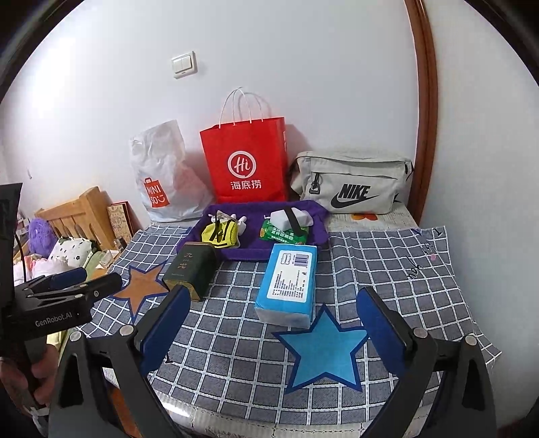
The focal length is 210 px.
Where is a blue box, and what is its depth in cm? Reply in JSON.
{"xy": [285, 300], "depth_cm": 31.8}
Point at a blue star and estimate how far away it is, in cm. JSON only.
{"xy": [324, 350], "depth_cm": 28.6}
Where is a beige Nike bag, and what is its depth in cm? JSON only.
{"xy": [349, 181], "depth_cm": 54.7}
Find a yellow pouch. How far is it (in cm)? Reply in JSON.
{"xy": [219, 235], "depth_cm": 51.8}
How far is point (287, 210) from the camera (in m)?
0.520
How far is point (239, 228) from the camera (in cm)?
52.9
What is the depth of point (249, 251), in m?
0.459
